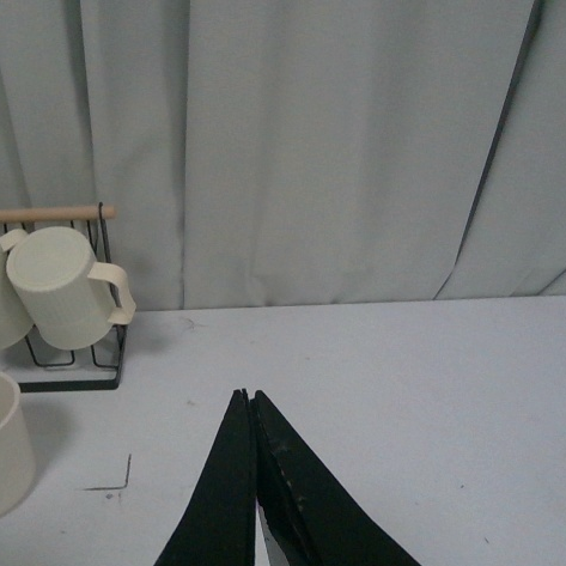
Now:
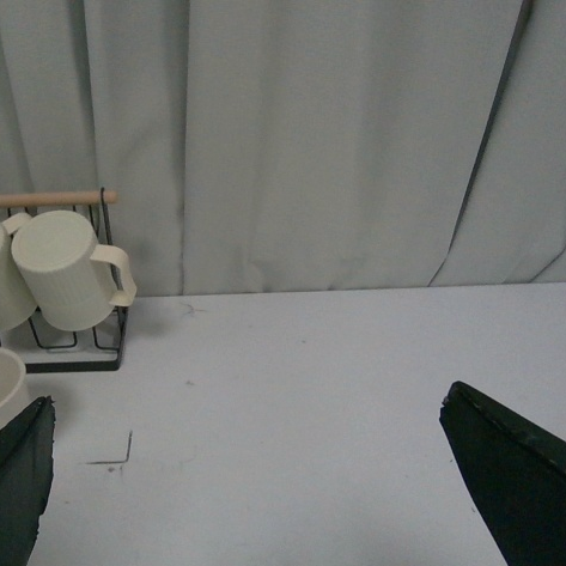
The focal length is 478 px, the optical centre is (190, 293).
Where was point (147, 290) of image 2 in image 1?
[147, 304]
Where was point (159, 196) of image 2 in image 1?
[159, 210]
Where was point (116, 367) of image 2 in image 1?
[115, 386]
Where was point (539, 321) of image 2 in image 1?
[549, 335]
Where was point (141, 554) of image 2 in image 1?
out of view
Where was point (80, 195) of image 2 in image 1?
[78, 210]
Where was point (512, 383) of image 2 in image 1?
[524, 402]
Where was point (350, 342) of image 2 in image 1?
[355, 359]
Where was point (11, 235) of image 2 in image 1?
[6, 252]
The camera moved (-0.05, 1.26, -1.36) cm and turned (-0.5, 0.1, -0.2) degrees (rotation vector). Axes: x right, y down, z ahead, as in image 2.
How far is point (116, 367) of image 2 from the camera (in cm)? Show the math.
Match in image 1: (115, 386)
Lens distortion: small
With the camera's turn undone = (115, 386) rotated by (0.5, -0.1, 0.2) degrees = (114, 381)
Parallax in y = 381 − 367 = 14 px
Pixels from centre = 381 − 293 = 88 px
Depth = (focal length × move down − pixels from centre × move ahead) / parallax = (478 × 1.26 − 88 × (-1.36)) / 14 = (602.28 − (-119.68)) / 14 = 721.96 / 14 = 51.6 cm
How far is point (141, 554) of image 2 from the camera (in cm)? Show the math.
Match in image 1: out of view, so can't triangulate
Estimated depth ≈ 33.8 cm
